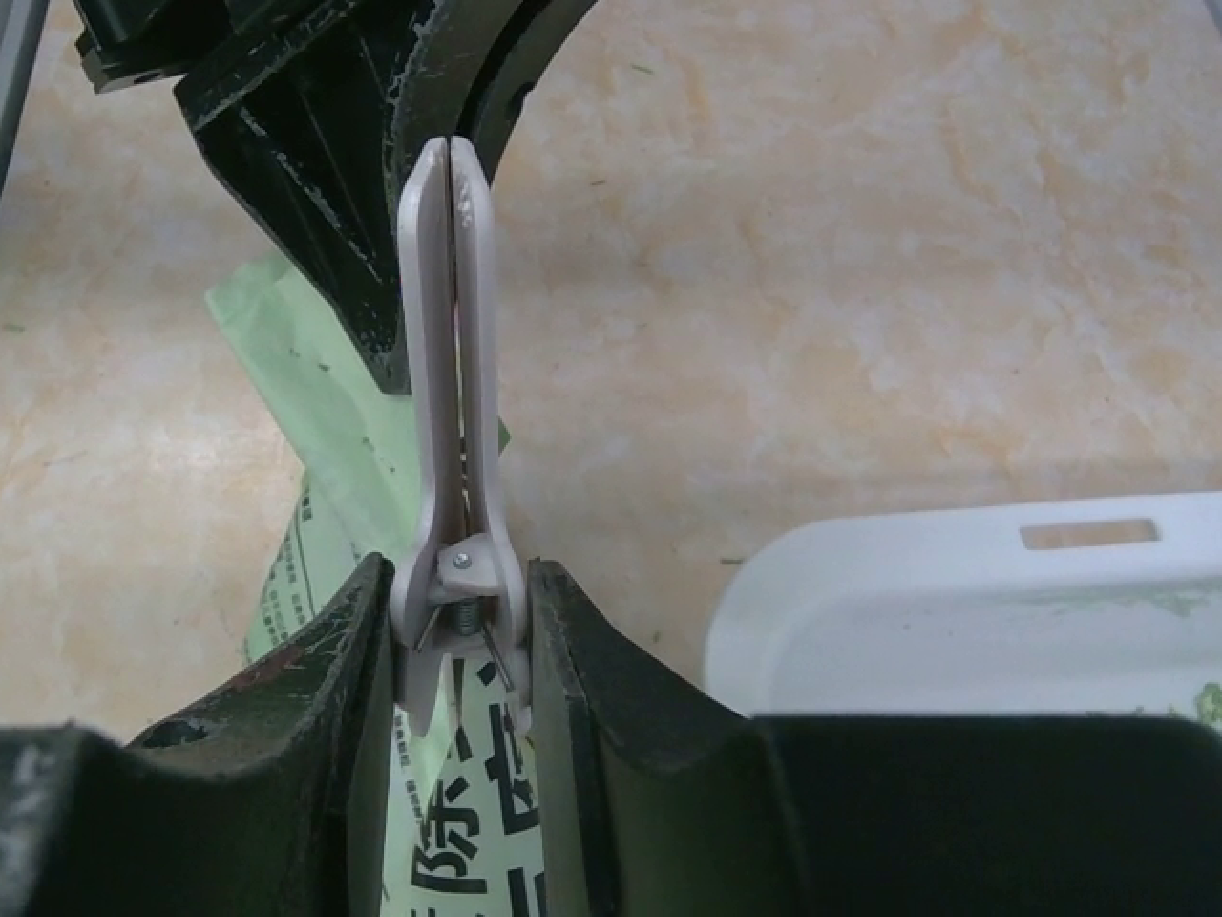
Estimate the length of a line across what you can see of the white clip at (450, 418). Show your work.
True span ≈ 8.0 cm
Endpoints: (440, 138), (460, 653)
Span in the image = sqrt((460 - 440)^2 + (653 - 138)^2) = 515 px
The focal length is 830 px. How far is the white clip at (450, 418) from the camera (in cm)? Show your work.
Depth = focal length * true span / span in the image = 830 * 8.0 / 515 = 12.9 cm
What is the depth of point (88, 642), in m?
0.345
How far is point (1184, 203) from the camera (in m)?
0.446
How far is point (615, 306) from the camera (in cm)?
41.2
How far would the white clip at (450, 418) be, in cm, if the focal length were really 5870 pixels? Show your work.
Depth = focal length * true span / span in the image = 5870 * 8.0 / 515 = 91.2 cm
